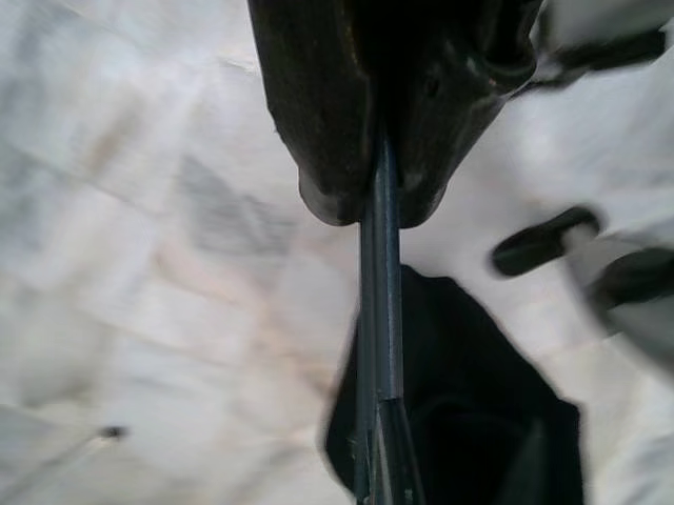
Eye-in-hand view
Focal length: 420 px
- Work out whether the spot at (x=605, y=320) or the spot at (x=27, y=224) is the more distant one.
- The spot at (x=27, y=224).
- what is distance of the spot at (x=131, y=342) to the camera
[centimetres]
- 89.4 cm.
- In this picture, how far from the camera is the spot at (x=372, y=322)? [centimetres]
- 7.8 cm.
